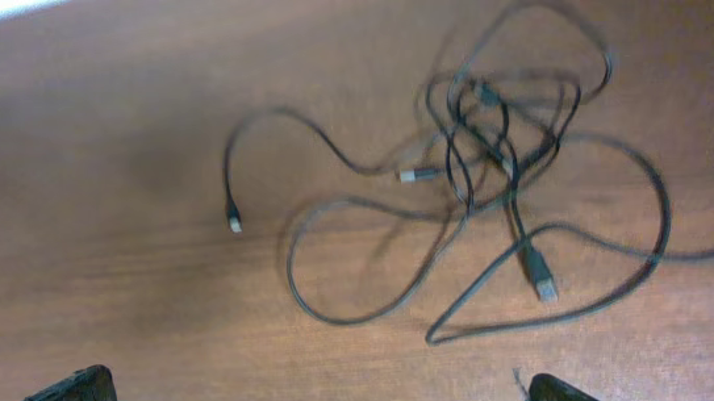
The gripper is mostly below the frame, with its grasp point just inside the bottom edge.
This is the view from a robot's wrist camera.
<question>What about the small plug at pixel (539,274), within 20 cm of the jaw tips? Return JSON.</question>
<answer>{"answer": false}</answer>
